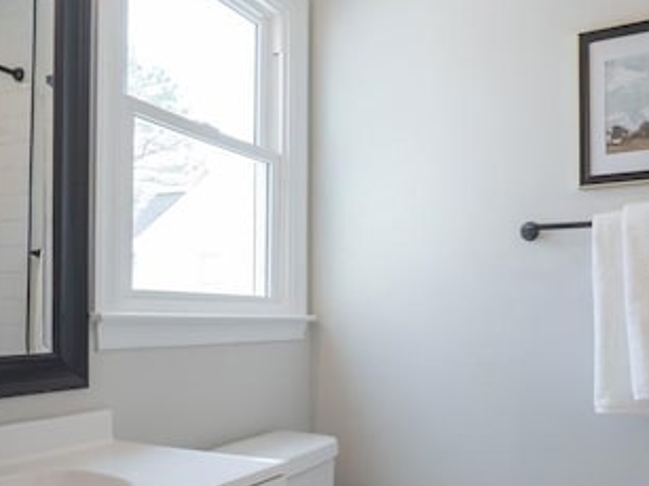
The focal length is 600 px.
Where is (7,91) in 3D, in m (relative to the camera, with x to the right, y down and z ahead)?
(-0.59, -0.28, 1.30)

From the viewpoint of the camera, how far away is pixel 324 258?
76.7 inches

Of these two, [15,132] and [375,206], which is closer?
[15,132]

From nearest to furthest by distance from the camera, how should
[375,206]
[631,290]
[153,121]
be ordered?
[631,290] → [153,121] → [375,206]

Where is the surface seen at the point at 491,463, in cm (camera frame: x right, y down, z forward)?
(47, 62, 156)

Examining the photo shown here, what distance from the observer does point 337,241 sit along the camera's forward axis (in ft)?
6.32

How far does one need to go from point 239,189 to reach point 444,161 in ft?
2.01

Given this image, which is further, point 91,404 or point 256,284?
point 256,284

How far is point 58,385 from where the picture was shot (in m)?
1.27

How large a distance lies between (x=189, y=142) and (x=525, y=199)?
92 cm

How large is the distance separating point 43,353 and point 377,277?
915mm

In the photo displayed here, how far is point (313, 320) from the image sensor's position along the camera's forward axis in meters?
1.92

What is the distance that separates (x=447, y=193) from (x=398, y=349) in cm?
49

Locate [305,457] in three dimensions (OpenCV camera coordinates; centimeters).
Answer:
(-4, 55, 149)

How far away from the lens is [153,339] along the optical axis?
1456 mm

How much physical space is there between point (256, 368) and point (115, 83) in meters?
0.80

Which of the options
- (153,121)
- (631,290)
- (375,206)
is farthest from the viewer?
(375,206)

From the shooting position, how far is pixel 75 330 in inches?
51.8

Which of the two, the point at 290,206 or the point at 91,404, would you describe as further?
the point at 290,206

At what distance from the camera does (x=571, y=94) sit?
1557 mm

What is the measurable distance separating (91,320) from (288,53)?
3.44ft

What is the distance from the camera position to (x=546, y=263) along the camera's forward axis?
1.54 m

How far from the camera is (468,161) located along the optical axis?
1.70 m
